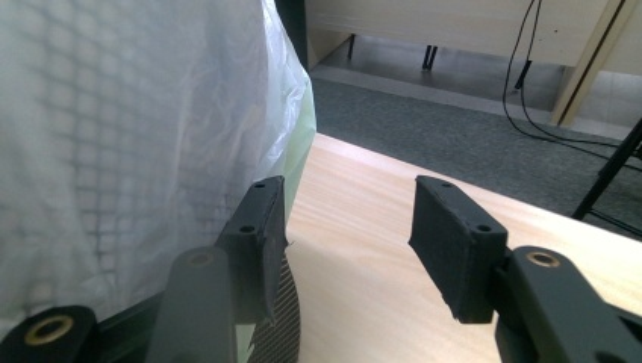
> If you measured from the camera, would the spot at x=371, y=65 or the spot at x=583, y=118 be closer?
The spot at x=583, y=118.
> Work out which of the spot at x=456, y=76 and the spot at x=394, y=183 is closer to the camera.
The spot at x=394, y=183.
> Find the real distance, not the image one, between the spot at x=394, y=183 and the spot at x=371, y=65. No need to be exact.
1.6 metres.
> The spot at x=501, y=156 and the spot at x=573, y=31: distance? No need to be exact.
0.4 metres.
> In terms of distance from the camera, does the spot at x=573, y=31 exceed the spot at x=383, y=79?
No.
